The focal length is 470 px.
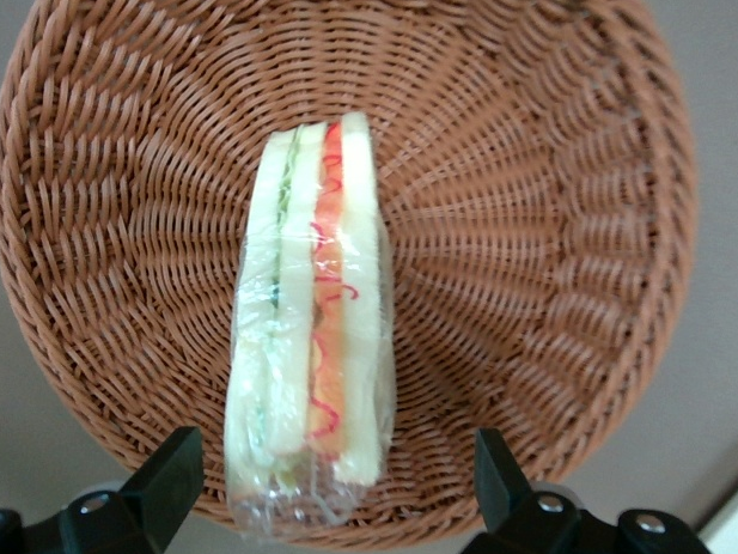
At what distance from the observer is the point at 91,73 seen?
20.4 cm

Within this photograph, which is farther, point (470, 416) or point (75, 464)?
point (75, 464)

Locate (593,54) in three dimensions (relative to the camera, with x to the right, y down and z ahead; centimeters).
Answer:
(8.5, -8.5, 17.6)

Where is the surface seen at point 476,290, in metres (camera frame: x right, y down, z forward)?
(0.054, 0.007, 0.231)

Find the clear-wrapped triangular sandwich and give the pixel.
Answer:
[310,339]

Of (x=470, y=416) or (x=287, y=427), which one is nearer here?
(x=287, y=427)

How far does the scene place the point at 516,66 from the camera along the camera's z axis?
0.206m

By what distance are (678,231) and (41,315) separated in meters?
0.276

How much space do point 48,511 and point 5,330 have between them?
0.399ft

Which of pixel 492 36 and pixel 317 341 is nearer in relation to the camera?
pixel 317 341

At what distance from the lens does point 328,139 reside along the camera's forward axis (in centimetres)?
19.4

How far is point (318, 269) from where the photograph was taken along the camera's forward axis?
162 millimetres

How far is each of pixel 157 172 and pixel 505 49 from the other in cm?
17.7

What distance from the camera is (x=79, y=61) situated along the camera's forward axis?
198 mm

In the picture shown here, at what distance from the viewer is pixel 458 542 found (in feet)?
0.911

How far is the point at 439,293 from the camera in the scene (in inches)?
9.18

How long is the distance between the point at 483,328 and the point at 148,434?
0.176 meters

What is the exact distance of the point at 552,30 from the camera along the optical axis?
0.182 m
